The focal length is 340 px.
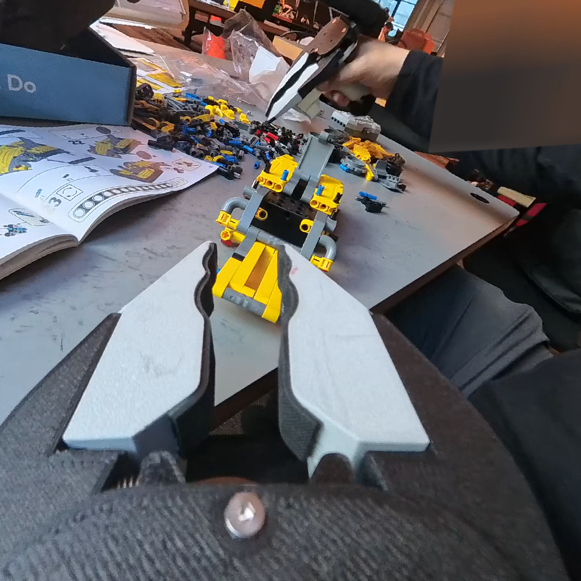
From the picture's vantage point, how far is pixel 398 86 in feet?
1.584

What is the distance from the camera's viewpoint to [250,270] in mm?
202

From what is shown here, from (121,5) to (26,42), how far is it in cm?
20.8

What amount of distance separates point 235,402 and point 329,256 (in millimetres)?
123

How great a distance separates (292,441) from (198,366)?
0.088ft

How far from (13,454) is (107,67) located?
33.6 centimetres

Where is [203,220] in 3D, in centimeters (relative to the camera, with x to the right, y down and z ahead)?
(-6.9, -5.5, 25.5)

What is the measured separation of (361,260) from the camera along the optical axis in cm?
30.5

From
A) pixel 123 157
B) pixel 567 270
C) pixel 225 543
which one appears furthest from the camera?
pixel 567 270

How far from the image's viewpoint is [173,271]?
0.353 ft

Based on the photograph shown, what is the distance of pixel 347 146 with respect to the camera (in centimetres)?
54.2

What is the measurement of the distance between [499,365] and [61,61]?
0.489 metres

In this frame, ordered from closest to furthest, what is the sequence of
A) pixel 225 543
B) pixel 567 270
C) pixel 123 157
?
pixel 225 543
pixel 123 157
pixel 567 270

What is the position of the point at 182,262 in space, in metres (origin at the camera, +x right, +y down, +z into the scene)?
(-0.038, -0.010, 0.113)

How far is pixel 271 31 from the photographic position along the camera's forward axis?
1.970 m

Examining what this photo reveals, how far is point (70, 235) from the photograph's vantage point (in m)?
0.174

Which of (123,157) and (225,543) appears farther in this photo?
(123,157)

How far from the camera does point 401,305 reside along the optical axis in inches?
17.75

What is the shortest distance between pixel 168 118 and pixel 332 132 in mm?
273

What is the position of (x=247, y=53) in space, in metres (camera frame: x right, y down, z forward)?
(-0.075, -0.398, 0.546)

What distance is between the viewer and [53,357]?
0.133 meters
